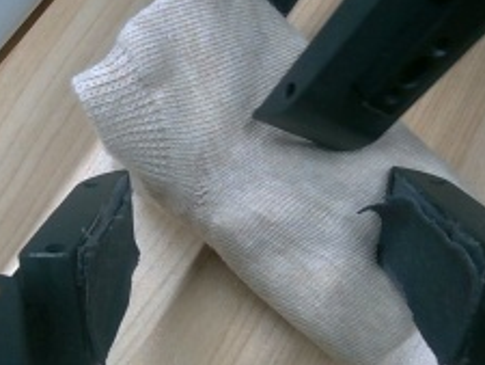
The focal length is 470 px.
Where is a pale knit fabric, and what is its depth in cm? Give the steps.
Position in the image: (272, 195)
Edge pixels: (128, 23), (374, 254)
Span in the image = √((374 - 128)² + (254 - 23)²) = 337 px
Real span ≈ 6.2 cm
Distance = focal length × real span / span in the image = 470 × 6.2 / 337 = 8.6 cm
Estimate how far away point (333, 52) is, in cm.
7.9
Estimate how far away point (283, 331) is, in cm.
11.7
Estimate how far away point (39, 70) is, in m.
0.148
